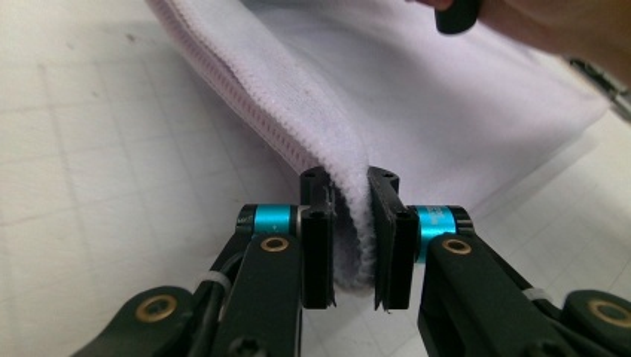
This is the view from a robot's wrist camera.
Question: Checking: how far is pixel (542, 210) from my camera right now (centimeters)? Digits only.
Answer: 21.8

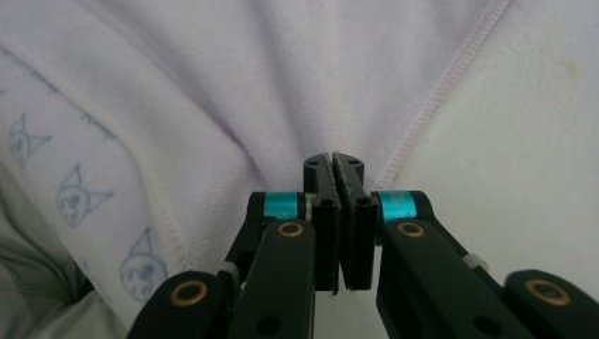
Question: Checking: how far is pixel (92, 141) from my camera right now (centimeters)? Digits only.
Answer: 16.3

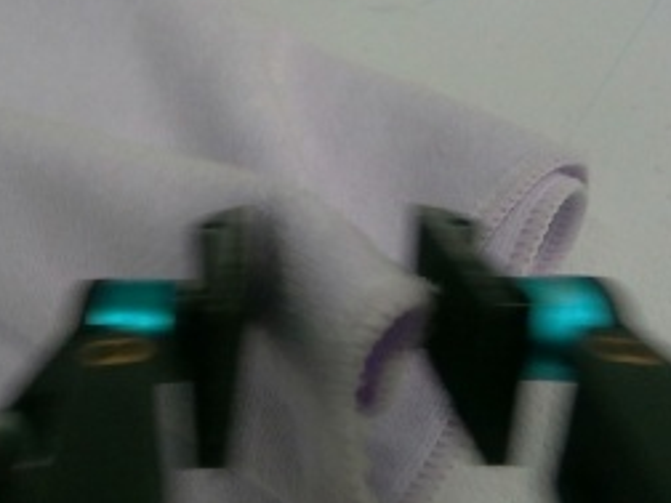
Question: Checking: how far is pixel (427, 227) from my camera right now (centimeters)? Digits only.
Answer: 9.0

